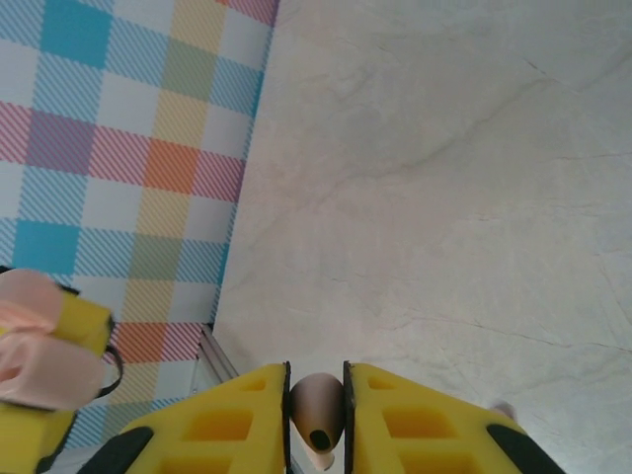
What's the distance to the dark rounded earbud seen at (316, 413) from the camera position, in cm?
8.3
What distance is the spot at pixel (432, 130) from the camera at, in cm?
35.2
Of the spot at pixel (392, 189) and the spot at pixel (564, 222), which lies nearer to the camera?
spot at pixel (564, 222)
I need to know which of the spot at pixel (41, 158) and the spot at pixel (122, 327) is farther from the camera.
spot at pixel (122, 327)
